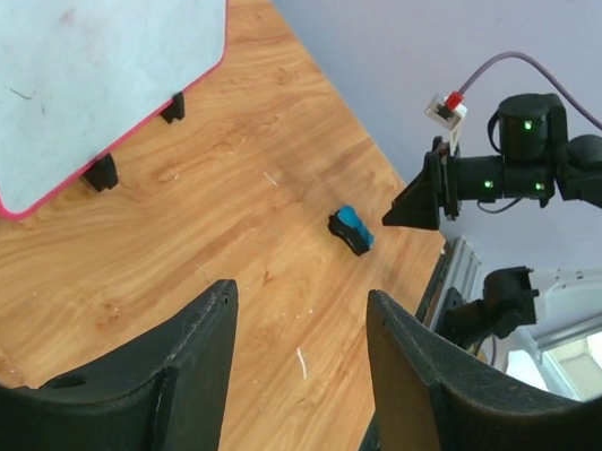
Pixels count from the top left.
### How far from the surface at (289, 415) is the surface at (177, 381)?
Approximately 43.5 centimetres.

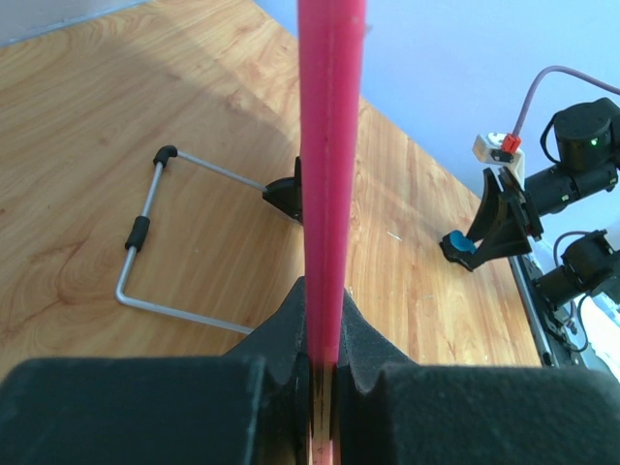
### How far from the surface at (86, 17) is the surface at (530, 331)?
Approximately 71.2 centimetres.

